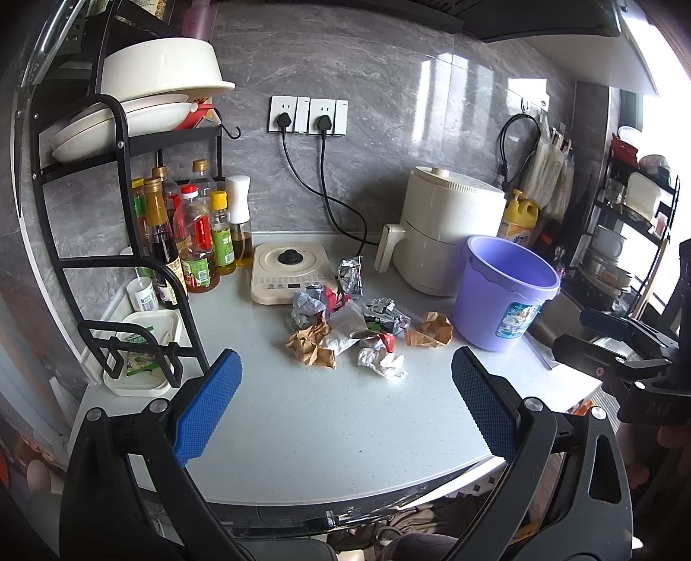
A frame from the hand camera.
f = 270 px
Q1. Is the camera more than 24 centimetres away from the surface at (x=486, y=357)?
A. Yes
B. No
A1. A

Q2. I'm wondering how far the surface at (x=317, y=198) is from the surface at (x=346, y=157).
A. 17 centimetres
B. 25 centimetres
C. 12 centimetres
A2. C

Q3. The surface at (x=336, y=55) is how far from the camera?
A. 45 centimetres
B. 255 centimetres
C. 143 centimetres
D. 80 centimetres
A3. A

